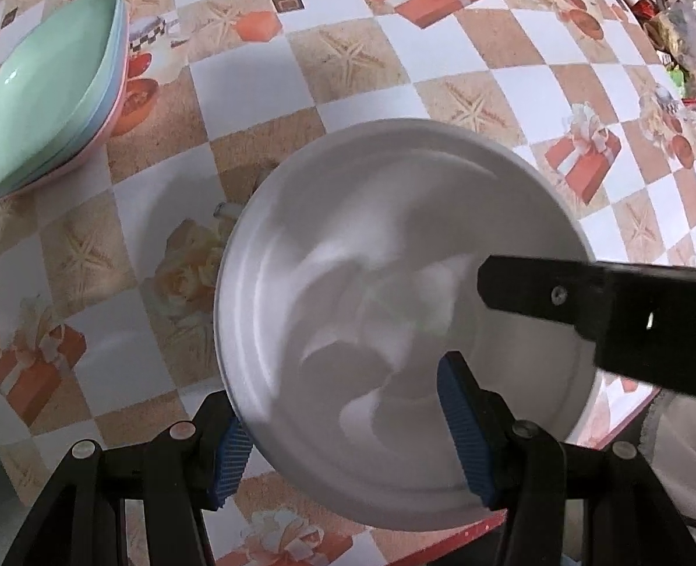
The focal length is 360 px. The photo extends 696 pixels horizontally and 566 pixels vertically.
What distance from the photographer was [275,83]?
18.7 centimetres

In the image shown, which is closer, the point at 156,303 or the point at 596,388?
the point at 596,388

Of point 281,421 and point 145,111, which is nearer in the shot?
point 281,421

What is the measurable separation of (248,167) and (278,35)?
0.317ft

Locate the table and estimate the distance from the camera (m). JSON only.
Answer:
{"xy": [304, 65], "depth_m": 0.190}

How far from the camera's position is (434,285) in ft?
0.46

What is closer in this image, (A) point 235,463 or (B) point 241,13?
(A) point 235,463

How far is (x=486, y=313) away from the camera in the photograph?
138 millimetres

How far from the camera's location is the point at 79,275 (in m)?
0.17

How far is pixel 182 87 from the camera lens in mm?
179

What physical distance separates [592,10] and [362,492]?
46.3 cm

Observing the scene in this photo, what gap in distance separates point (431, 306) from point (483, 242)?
3.3cm

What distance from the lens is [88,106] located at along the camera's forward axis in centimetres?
12.6

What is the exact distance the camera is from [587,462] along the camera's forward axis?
65 mm

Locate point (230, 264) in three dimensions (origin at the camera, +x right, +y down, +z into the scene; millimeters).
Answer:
(-33, -5, 99)

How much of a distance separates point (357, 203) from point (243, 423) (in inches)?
3.16

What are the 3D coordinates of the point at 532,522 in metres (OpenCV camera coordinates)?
(0.033, 0.044, 0.047)

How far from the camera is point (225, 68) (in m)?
0.18
